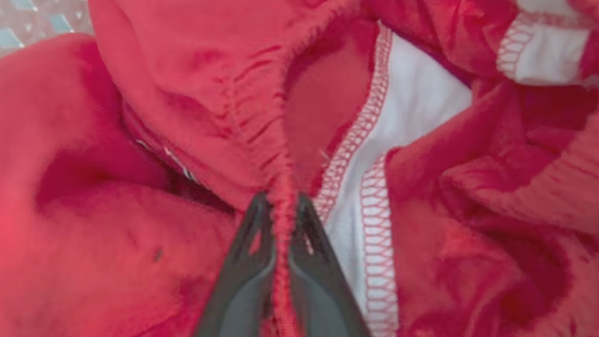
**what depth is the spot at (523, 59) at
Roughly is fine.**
0.11 m.

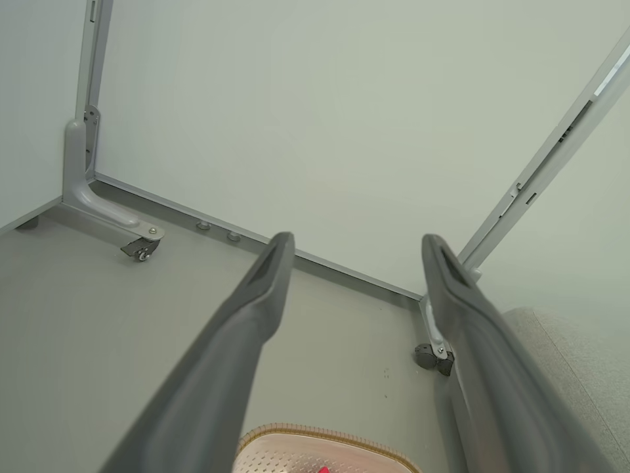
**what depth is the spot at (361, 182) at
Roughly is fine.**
0.77 m.

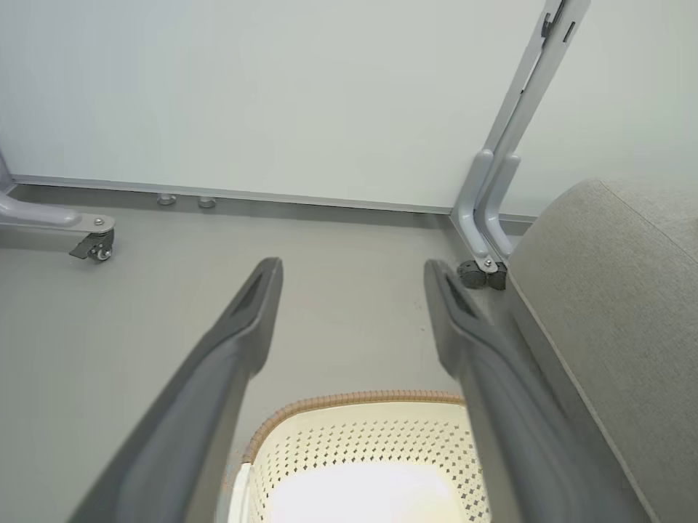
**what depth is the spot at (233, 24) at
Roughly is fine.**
0.54 m.

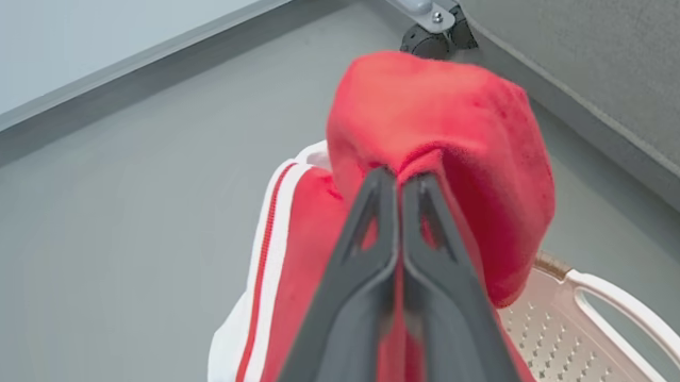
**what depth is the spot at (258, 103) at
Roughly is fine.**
0.69 m.

